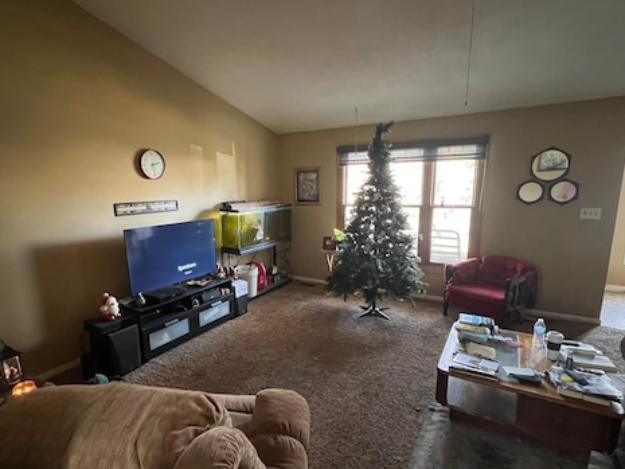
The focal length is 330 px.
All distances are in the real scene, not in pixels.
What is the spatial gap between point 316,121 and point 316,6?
2152mm

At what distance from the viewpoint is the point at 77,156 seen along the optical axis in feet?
8.62

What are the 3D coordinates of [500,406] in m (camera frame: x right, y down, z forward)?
(1.17, 1.09, 2.13)

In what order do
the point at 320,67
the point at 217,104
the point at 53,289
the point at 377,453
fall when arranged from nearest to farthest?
the point at 377,453 → the point at 53,289 → the point at 320,67 → the point at 217,104

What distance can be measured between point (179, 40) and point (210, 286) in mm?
2322

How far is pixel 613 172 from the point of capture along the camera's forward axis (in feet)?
11.9

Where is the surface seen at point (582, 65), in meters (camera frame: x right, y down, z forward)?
(2.26, -1.42, 3.07)

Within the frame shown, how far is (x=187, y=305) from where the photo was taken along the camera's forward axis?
3.18m

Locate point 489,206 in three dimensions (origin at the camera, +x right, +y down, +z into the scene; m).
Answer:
(2.07, -0.32, 4.13)

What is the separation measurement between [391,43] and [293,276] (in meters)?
3.53

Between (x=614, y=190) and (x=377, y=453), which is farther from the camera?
(x=614, y=190)

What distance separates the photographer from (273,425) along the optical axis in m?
1.28

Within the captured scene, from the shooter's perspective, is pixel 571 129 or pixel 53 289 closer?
pixel 53 289

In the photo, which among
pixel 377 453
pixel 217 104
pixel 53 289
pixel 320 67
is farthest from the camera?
pixel 217 104

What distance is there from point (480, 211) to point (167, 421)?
13.9 feet

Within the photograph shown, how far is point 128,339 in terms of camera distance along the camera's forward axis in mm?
2561

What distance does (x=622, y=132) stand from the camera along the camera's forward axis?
3.56 metres

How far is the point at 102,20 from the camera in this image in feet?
9.04

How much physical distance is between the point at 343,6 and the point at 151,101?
195 centimetres

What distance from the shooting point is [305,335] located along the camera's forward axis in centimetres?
334

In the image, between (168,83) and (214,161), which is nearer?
(168,83)

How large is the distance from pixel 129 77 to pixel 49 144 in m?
0.98

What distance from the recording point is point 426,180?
4.45 meters
